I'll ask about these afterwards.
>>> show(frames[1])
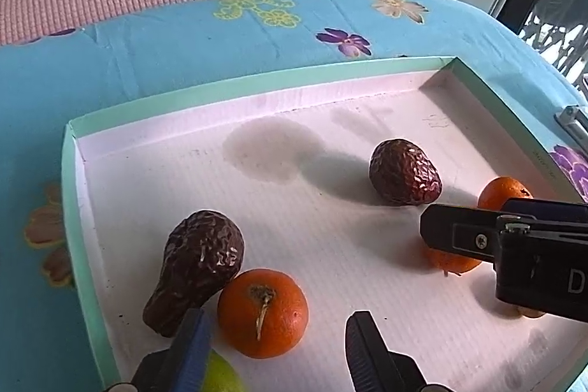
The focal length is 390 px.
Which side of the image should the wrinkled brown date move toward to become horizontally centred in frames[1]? right
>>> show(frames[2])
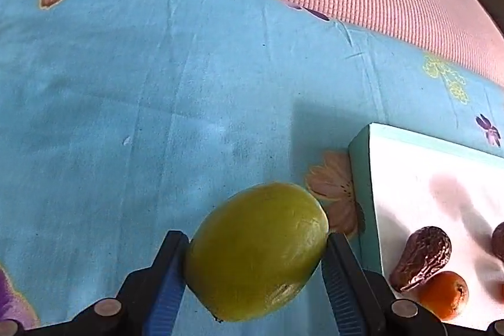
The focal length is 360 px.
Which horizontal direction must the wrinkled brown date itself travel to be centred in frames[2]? left
